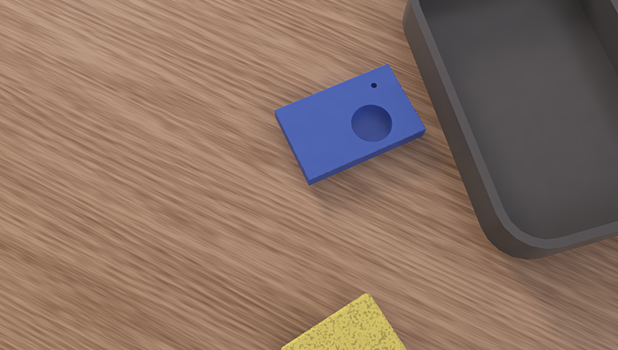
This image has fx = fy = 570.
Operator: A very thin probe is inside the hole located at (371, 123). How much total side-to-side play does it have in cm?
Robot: 3.2 cm.
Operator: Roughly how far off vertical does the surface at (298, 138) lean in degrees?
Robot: 90 degrees.
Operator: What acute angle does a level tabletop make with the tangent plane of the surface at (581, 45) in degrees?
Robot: 0 degrees.
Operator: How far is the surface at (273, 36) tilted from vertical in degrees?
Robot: 90 degrees.
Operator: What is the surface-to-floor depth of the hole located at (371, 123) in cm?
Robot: 1.1 cm.
